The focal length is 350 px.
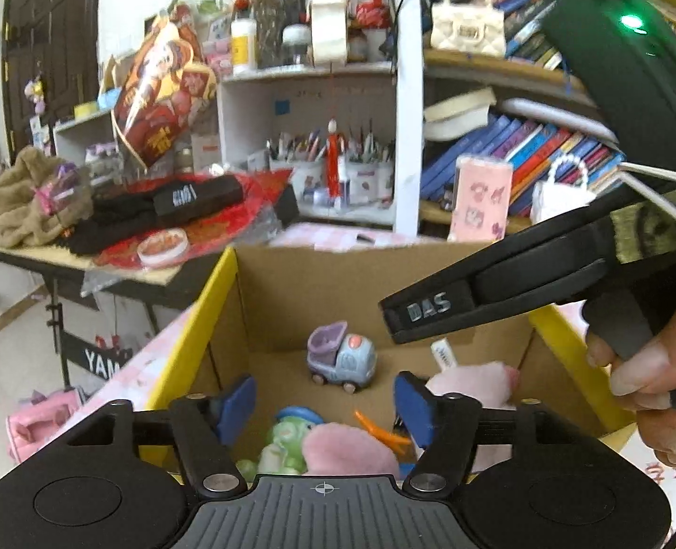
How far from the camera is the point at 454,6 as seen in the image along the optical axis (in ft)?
1.416

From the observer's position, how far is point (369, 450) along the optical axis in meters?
0.185

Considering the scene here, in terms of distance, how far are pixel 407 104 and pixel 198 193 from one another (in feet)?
1.273

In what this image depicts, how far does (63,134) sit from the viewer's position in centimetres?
89.5

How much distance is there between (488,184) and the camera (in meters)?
0.442

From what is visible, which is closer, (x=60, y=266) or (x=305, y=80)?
(x=60, y=266)

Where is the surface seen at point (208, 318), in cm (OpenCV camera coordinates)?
(-8.5, 2.8, 22.0)

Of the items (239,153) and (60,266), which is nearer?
(60,266)

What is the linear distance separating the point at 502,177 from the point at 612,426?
1.257 feet

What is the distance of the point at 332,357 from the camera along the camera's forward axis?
29.4 cm

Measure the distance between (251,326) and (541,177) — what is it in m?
0.561

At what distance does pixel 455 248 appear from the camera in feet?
0.987

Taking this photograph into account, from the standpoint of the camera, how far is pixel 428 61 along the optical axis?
1.680 feet

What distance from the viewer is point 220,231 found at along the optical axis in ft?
1.791

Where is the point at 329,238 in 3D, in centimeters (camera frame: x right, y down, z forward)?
(-1.5, -6.2, 60.9)

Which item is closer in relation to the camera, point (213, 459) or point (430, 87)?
point (213, 459)

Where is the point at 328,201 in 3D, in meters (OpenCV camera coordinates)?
(-0.020, -0.156, 0.738)

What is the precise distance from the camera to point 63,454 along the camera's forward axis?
53 millimetres

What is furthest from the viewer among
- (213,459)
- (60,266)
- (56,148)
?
(56,148)

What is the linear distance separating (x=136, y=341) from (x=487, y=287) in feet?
4.351

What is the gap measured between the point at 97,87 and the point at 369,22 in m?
1.141

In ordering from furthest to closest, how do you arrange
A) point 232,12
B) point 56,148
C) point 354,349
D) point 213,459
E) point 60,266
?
point 56,148
point 232,12
point 60,266
point 354,349
point 213,459

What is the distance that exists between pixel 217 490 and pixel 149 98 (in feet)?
2.545
